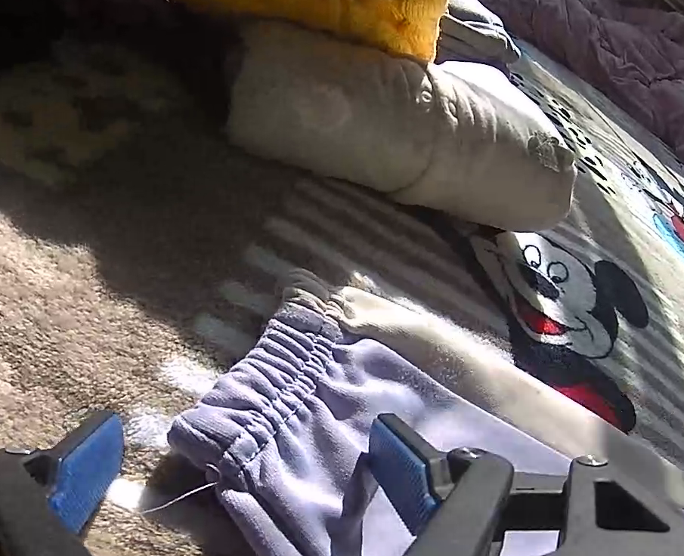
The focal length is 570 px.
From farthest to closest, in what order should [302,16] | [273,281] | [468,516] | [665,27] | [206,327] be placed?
[665,27] > [302,16] > [273,281] > [206,327] > [468,516]

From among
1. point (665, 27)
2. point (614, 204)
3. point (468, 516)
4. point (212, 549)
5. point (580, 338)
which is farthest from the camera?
point (665, 27)

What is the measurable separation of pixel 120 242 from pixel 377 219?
0.445 ft

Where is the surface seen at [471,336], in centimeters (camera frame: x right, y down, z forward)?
(5.9, 2.6, 25.0)

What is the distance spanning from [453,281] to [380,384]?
0.374 ft

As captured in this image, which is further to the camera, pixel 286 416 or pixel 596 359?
pixel 596 359

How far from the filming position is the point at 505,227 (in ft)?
1.057

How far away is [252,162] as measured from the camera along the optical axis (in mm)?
268

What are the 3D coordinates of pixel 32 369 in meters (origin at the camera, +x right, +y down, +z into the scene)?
(-0.087, 0.026, 0.141)

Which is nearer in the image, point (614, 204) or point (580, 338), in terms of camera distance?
point (580, 338)

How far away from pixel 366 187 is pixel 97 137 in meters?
0.143

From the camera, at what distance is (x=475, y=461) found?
0.327 ft

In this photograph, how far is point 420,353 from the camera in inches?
7.69

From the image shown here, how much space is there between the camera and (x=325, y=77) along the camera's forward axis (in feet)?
0.874

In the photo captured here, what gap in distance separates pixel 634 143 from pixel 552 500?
0.980m

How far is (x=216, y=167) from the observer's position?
0.827 ft

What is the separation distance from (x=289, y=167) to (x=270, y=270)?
0.265ft

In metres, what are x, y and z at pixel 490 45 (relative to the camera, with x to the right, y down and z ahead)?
(0.147, -0.218, 0.491)

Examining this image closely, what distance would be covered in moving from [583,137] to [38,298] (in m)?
0.708

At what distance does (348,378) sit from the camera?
17.6 cm

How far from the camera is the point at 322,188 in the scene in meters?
0.280

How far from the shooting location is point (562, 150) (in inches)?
11.84

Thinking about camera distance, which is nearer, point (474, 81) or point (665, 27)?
point (474, 81)
